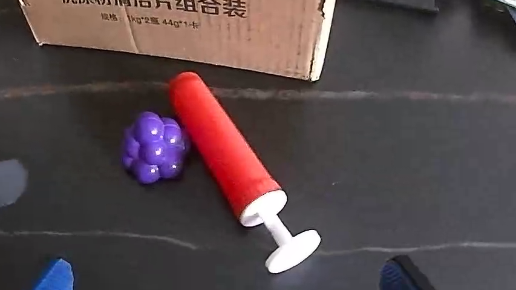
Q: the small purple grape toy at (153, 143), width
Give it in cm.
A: 3.4 cm
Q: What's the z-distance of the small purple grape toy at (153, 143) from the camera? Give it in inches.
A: 7.4 in
